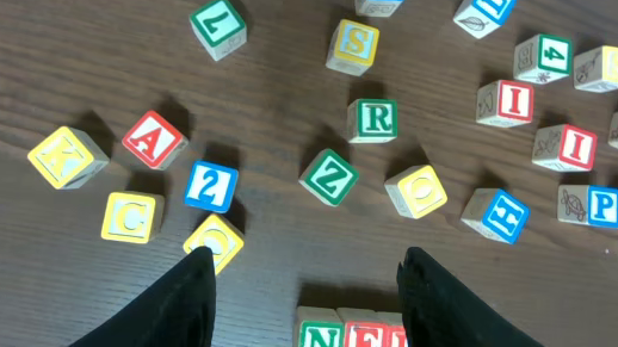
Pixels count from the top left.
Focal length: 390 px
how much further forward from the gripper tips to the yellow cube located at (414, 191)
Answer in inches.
Looks like 6.3 inches.

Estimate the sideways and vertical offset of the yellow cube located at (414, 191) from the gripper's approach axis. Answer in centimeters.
It's 7.9 centimeters to the right and 8.8 centimeters down.

